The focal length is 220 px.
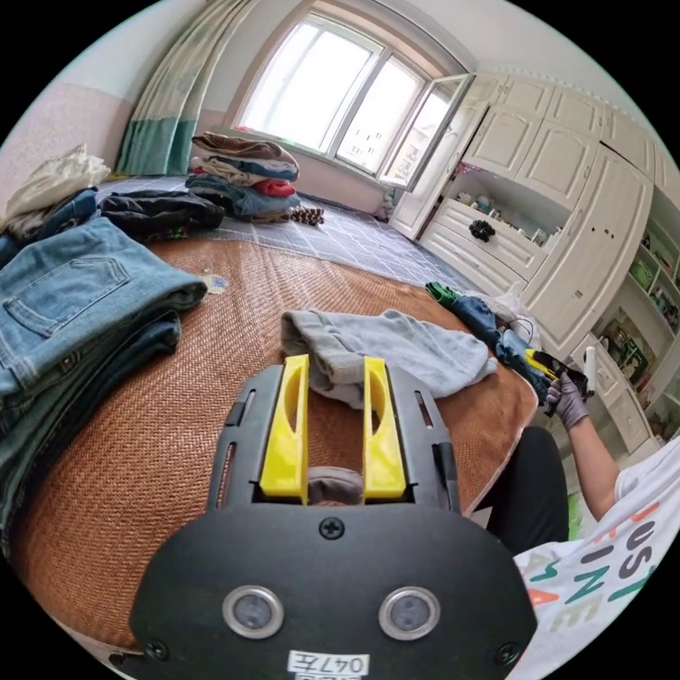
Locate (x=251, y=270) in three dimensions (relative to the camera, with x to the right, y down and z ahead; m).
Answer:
(-0.237, -0.191, 0.553)

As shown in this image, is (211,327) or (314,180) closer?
(211,327)

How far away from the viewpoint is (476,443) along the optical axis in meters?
0.42

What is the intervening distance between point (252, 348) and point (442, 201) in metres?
2.90

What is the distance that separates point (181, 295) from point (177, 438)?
253 millimetres

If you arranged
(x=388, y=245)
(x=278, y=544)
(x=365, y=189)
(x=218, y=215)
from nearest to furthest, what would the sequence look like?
(x=278, y=544), (x=218, y=215), (x=388, y=245), (x=365, y=189)

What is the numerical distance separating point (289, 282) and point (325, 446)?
18.11 inches

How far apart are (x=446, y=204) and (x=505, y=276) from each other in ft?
3.75

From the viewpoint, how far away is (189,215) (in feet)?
1.69

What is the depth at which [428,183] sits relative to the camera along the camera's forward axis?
224.9 cm

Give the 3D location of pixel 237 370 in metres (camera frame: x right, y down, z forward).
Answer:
(-0.148, 0.043, 0.298)

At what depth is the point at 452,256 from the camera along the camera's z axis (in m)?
2.21

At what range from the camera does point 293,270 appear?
0.67 metres

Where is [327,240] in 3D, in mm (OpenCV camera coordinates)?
(-68, -558, 1171)

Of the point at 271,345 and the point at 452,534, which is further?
the point at 271,345

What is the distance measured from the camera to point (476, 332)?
1.07m

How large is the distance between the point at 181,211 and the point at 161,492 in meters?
0.68

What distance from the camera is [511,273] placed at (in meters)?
1.68

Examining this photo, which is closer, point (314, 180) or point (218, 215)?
point (218, 215)

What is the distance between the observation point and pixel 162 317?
27.3 centimetres

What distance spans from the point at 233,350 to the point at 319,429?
0.18 meters

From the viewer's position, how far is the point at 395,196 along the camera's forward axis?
2794 mm

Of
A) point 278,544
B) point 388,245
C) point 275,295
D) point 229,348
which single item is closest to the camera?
point 278,544
